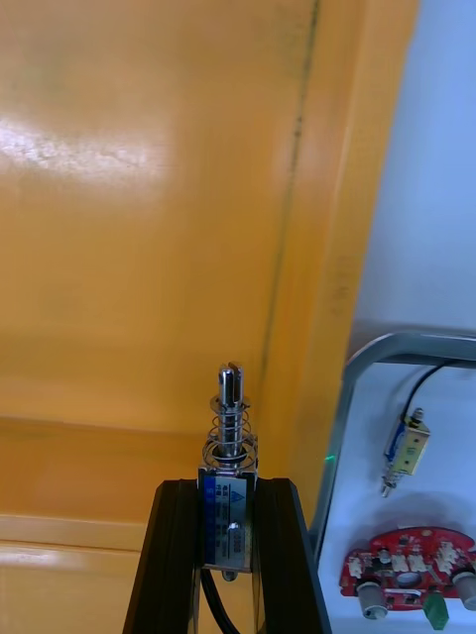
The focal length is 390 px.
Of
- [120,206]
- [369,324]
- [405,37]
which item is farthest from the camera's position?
[369,324]

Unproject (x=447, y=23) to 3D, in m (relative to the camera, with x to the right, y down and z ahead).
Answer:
(0.102, -0.132, 0.179)

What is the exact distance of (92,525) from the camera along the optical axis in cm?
17.2

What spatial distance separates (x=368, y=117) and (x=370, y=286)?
0.340 feet

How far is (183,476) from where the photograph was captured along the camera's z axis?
7.92 inches

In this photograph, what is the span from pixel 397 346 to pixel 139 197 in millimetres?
148

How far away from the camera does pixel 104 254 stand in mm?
204

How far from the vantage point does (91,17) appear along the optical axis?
0.17m

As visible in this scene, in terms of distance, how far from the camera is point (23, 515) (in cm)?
16.9

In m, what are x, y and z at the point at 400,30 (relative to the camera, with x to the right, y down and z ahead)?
(0.055, -0.088, 0.122)

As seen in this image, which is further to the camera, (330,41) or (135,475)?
(135,475)

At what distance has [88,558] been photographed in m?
0.18

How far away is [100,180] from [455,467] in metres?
0.27

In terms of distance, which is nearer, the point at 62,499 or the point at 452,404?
the point at 62,499

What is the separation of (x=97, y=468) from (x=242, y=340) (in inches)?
3.98

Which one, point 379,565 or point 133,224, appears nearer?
point 133,224

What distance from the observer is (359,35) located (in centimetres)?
12.5

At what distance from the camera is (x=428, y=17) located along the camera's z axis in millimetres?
179

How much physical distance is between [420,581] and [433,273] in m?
0.21

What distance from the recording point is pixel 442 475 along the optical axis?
24.3 cm

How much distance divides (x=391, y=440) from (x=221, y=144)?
196 mm

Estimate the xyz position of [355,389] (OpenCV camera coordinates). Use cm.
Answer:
(7.3, 4.8, 22.5)

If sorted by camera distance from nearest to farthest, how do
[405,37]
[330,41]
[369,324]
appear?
[405,37]
[330,41]
[369,324]
